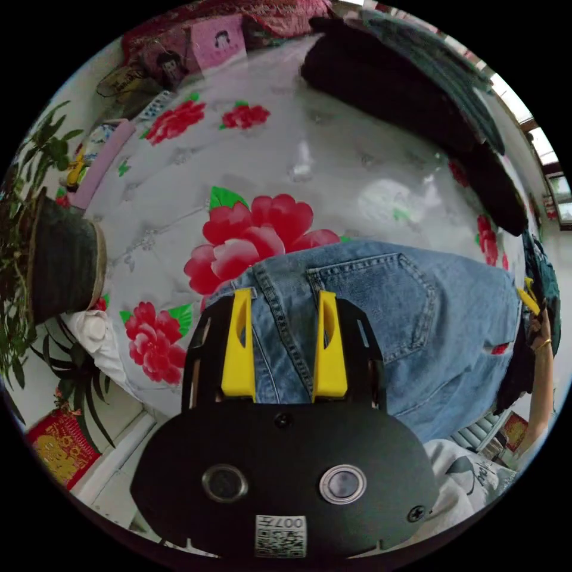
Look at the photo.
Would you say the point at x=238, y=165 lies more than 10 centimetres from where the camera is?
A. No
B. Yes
B. Yes
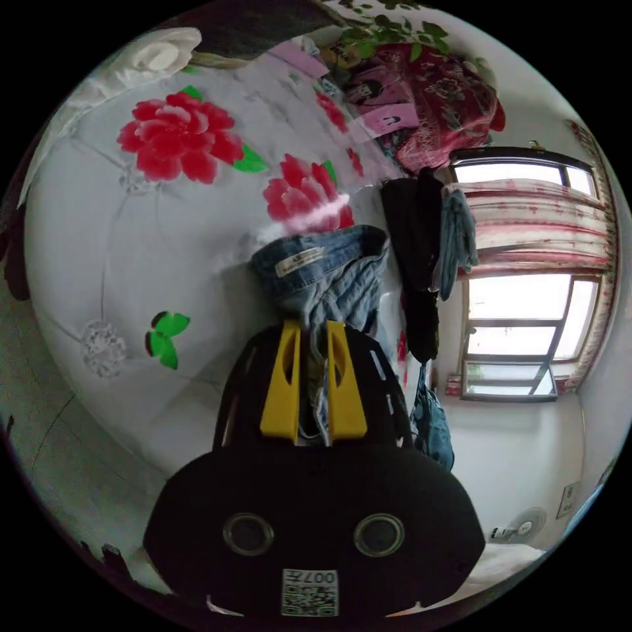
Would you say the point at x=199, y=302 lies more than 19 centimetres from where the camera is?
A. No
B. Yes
A. No
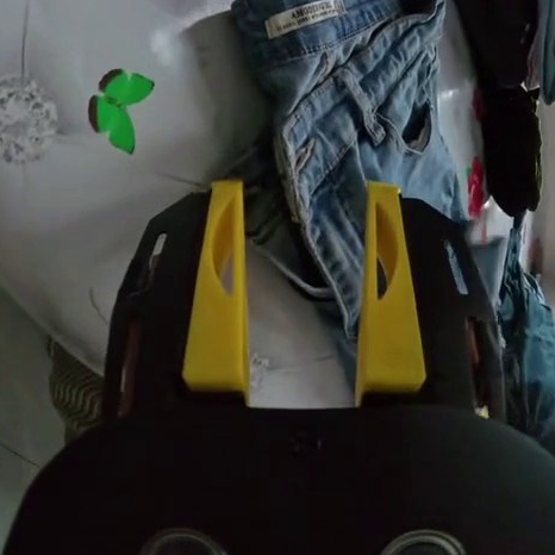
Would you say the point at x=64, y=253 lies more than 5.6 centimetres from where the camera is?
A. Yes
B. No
A. Yes
